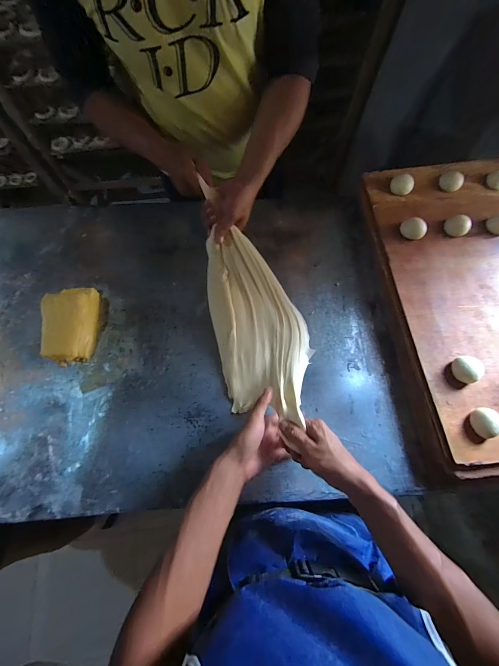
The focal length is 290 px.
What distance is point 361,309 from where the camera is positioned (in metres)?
0.60

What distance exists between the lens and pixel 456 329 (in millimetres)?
534

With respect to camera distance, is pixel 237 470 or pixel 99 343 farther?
pixel 99 343

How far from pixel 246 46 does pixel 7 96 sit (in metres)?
1.33

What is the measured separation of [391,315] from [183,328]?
415mm

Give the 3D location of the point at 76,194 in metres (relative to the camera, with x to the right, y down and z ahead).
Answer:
(-0.992, -0.795, 1.678)

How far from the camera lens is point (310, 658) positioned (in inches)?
8.84

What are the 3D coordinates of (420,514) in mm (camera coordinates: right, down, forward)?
(734, 778, 1254)

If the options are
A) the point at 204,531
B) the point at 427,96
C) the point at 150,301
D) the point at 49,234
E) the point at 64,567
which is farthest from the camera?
the point at 64,567

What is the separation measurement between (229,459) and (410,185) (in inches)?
25.59

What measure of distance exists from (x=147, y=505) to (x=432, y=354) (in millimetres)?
547

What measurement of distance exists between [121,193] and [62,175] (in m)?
0.36

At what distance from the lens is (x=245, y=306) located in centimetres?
57.1

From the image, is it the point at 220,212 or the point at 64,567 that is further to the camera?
the point at 64,567

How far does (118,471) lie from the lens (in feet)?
1.61

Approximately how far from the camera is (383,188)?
63.7 centimetres

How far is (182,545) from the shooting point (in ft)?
1.17

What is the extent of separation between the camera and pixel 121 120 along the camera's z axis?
59.4 cm

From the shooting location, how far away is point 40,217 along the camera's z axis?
0.66 metres

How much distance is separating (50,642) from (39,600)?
0.17m

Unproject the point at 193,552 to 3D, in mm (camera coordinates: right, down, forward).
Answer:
(-68, 268, 356)

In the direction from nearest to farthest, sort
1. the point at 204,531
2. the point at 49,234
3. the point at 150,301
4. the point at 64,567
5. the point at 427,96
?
the point at 204,531, the point at 150,301, the point at 49,234, the point at 427,96, the point at 64,567

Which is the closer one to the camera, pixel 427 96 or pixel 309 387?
pixel 309 387
